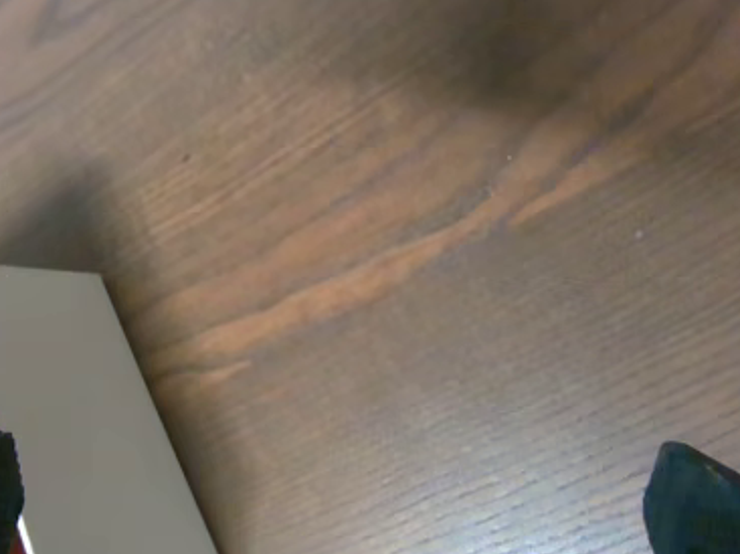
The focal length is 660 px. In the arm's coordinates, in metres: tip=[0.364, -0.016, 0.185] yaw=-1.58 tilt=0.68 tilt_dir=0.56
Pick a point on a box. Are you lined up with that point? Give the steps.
Box: at (120, 552)
Where the gripper would land if lowered vertically: (514, 390)
Error right in the image ≈ -0.147 m
Error up in the image ≈ -0.065 m
Image right, in the arm's axes = (cos(yaw), sin(yaw)) = (cos(-1.58), sin(-1.58)) = (-0.009, -1.000)
Image up, in the arm's axes = (-sin(yaw), cos(yaw)) = (1.000, -0.009)
Move = error right × image right + error up × image up = -0.147 × (-0.009, -1.000) + (-0.065) × (1.000, -0.009) = (-0.064, 0.148) m
Goal = tip + move = (0.364, -0.016) + (-0.064, 0.148) = (0.300, 0.132) m
Distance to move = √((-0.064)² + 0.148²) = 0.161 m
Lined up (within 0.02 m)? 0.161 ≥ 0.02, so no
